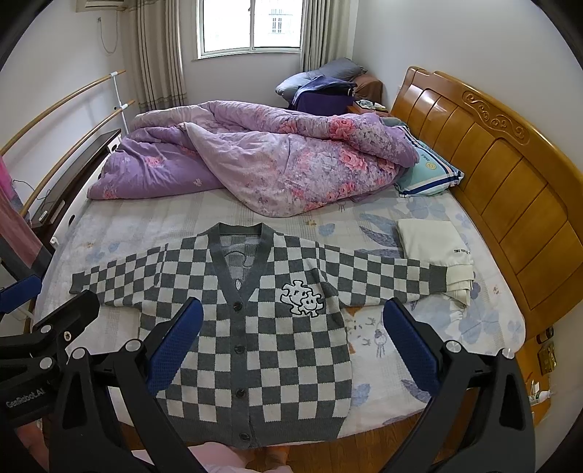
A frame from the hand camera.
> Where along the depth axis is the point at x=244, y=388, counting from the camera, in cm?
Somewhere near 43.1 centimetres.
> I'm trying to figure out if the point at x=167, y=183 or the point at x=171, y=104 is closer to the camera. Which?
The point at x=167, y=183, I think.
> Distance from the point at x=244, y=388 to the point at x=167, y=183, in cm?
My estimate is 82.0 centimetres.
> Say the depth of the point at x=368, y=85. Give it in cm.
175.1 centimetres.
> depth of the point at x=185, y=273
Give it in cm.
Looks like 62.1 centimetres.
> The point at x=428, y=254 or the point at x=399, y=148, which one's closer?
The point at x=428, y=254 is nearer the lens.
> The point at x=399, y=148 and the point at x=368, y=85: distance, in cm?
About 152.7 centimetres apart.
